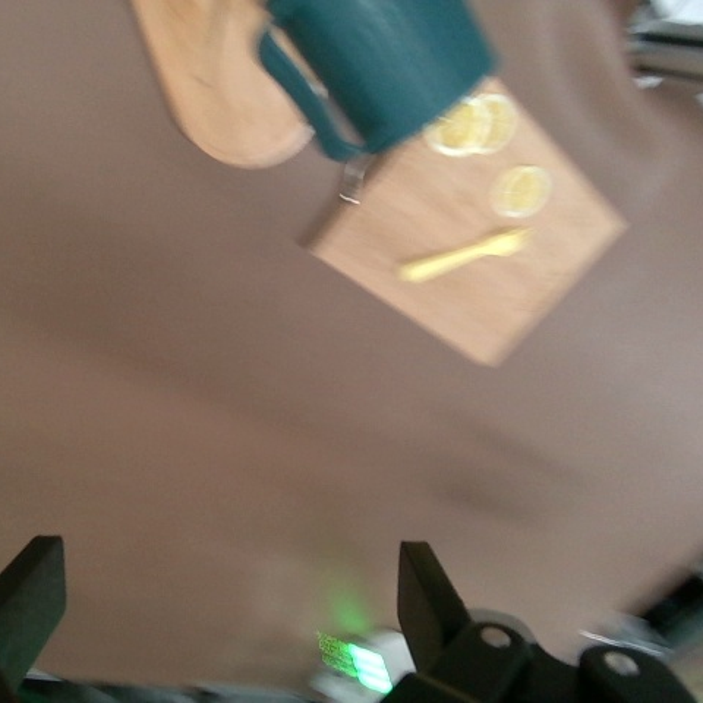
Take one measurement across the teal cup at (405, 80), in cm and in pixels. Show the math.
Real size: about 10.1 cm
Endpoints: (276, 80), (479, 80)
Size in the image = 479 - 276 = 203 px
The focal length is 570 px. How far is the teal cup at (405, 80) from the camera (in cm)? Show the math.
Depth = focal length * real size / size in the image = 570 * 10.1 / 203 = 28.4 cm
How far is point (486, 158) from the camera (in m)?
0.593
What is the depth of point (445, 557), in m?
1.039
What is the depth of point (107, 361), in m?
0.619
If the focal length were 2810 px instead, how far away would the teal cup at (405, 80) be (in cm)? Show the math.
Depth = focal length * real size / size in the image = 2810 * 10.1 / 203 = 139.8 cm
